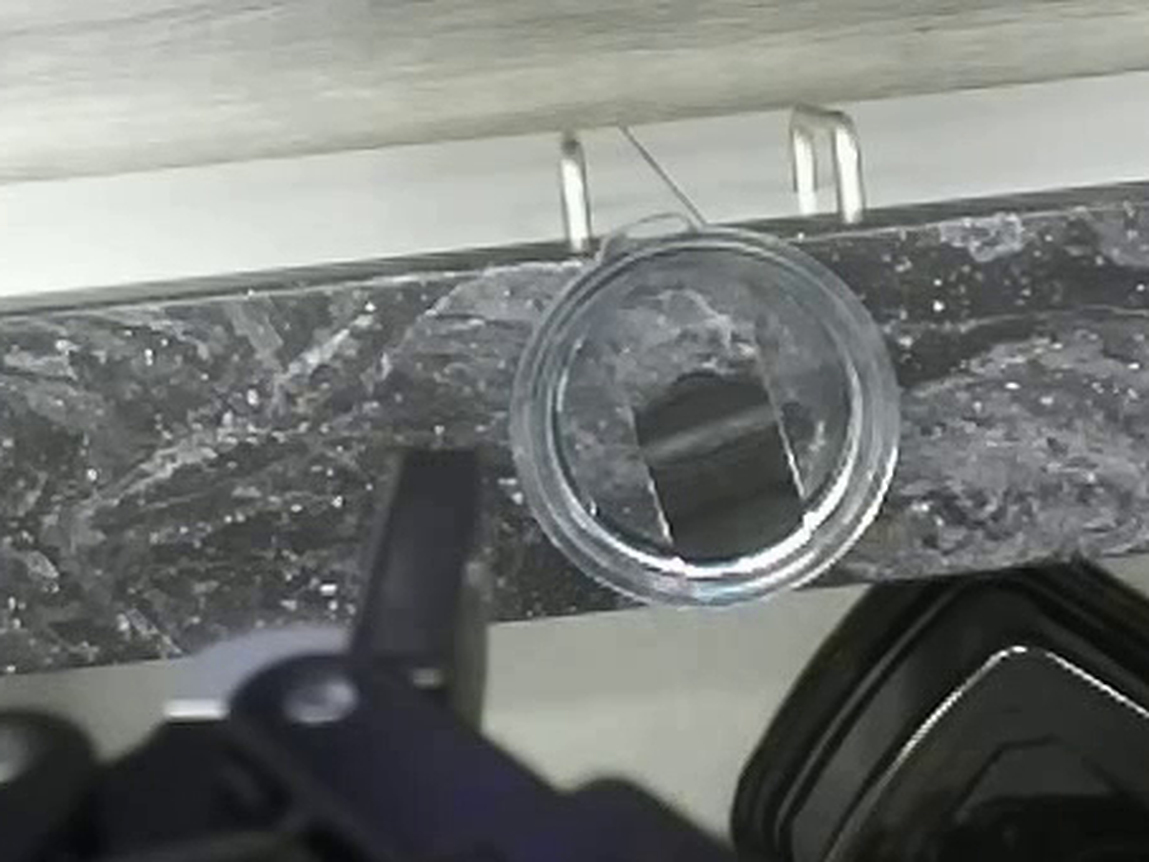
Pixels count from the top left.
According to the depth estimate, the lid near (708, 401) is 429 mm from the camera.
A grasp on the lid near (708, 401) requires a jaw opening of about 88 mm.
